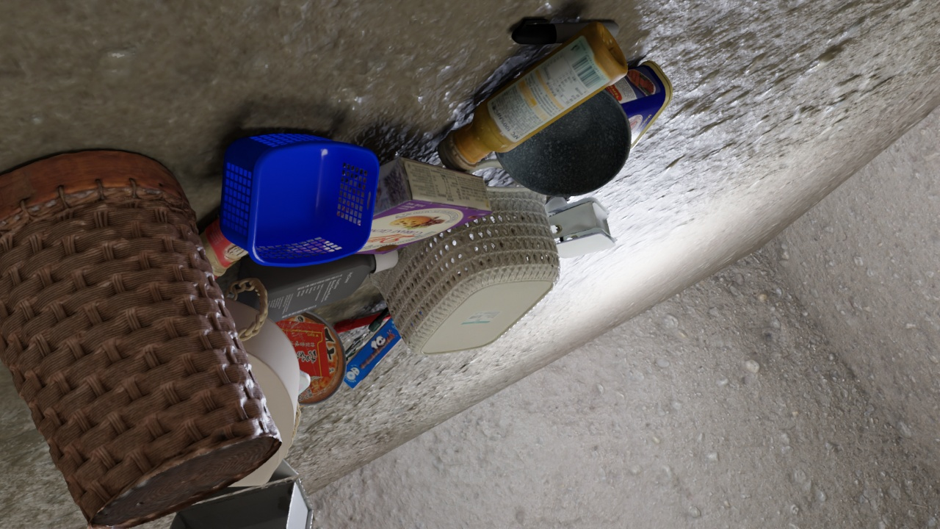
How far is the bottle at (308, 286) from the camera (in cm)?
72.6
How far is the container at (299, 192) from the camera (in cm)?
51.9
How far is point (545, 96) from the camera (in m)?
0.58
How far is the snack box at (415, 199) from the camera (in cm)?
64.0
